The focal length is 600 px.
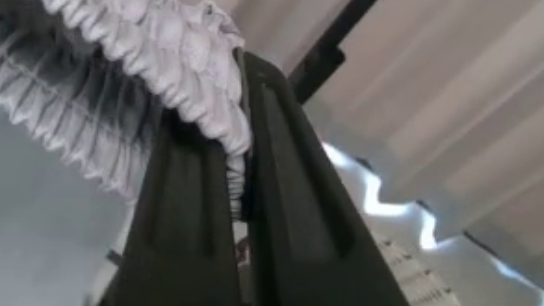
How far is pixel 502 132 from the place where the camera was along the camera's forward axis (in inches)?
57.27

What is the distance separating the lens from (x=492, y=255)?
1773 mm

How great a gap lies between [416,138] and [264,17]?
1.629 feet

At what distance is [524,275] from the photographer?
1776mm

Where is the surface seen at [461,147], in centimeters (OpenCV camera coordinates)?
(43.8, -1.8, 150.8)

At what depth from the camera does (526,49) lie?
51.76 inches

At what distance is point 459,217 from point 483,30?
52.4cm

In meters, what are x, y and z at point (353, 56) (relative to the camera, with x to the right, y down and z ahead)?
(0.191, -0.235, 1.476)

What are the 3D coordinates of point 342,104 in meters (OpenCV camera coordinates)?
(0.176, -0.128, 1.600)

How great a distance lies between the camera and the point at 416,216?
1.716 meters

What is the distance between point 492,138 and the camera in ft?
4.840

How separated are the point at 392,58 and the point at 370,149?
30.4 centimetres

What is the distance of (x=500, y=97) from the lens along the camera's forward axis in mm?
1382

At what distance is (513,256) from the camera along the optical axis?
1755 mm

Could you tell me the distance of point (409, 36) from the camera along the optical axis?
4.601ft
